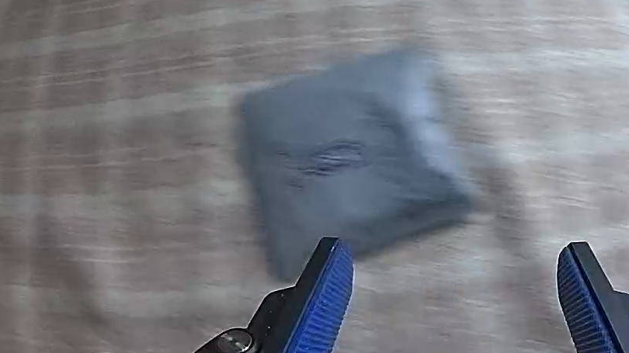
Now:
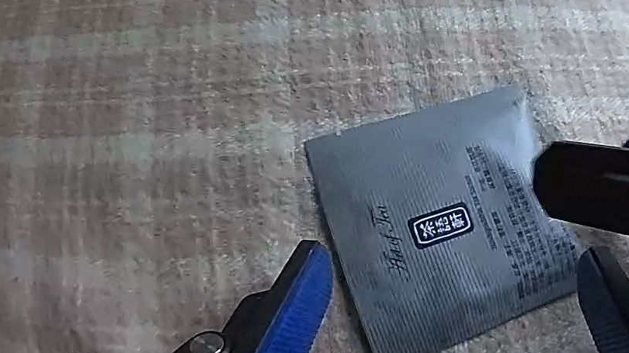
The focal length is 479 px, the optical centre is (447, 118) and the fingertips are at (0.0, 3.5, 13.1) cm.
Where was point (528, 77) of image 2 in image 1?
[429, 39]
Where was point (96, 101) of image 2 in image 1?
[88, 79]
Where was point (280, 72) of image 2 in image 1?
[223, 48]
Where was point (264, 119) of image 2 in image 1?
[209, 83]
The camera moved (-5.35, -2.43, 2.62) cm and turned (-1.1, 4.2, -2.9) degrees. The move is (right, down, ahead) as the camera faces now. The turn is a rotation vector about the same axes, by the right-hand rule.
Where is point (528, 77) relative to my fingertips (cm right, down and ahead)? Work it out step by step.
Same point in image 1: (429, 39)
Lens distortion: small
Without the rotation = (429, 39) rotated by (1.1, -4.2, 2.9) degrees = (398, 27)
Parallax in x = 398 - 528 = -130 px
Pixels from centre = 398 - 447 = -49 px
Depth = (focal length * move right - pixels from centre * move ahead) / parallax = (479 * (-5.35) - (-49) * 2.62) / (-130) = (-2562.65 - (-128.38)) / (-130) = -2434.27 / (-130) = 18.7 cm
Right of the camera = (x - centre x) * depth / focal length = (528 - 447) * 18.7 / 479 = 3.2 cm
Down from the camera = (y - centre y) * depth / focal length = (77 - 118) * 18.7 / 479 = -1.6 cm
From the fingertips = (right, down, depth) - fingertips = (3.2, -1.6, 18.7) - (0.0, 3.5, 13.1) = (3.2, -5.1, 5.6) cm
Is that point where the fingertips would close? no
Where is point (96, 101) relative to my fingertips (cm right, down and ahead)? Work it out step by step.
Same point in image 1: (88, 79)
Lens distortion: too large to triangulate
Depth by eye ≈ 13.9 cm
Right of the camera ≈ -12.7 cm
Down from the camera ≈ -0.6 cm
From the fingertips = (right, down, depth) - fingertips = (-12.7, -0.6, 13.9) - (0.0, 3.5, 13.1) = (-12.7, -4.1, 0.8) cm
Is that point where the fingertips would close? no
